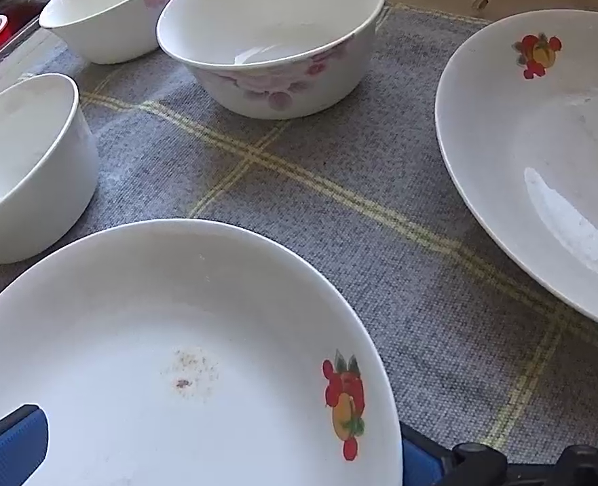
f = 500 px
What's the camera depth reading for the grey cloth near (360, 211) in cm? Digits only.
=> 20.8
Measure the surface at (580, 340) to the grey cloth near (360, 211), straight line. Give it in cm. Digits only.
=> 10.2
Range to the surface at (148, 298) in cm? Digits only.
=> 16.5
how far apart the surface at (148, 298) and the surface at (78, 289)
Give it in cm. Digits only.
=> 2.6
